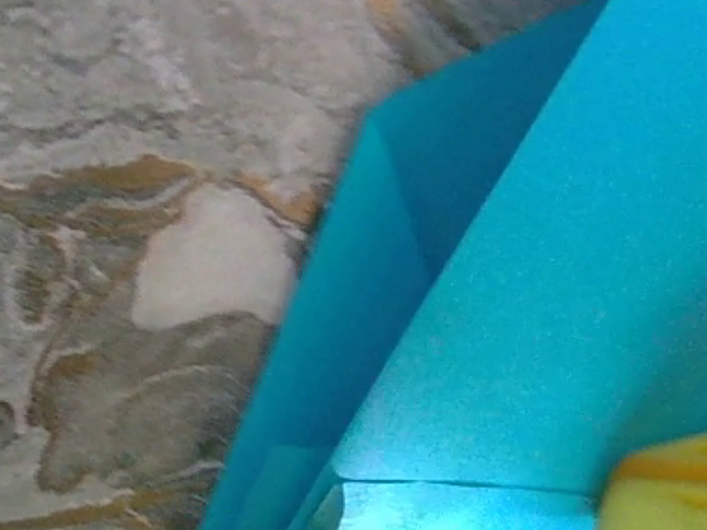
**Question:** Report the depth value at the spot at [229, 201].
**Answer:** 85 millimeters

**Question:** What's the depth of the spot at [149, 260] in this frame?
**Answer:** 83 millimeters

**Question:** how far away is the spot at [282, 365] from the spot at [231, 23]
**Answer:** 41 millimeters

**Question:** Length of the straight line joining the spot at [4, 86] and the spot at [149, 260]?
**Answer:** 23 millimeters

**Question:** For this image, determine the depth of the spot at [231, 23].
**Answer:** 79 millimeters

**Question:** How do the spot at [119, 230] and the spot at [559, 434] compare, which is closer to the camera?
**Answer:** The spot at [119, 230]

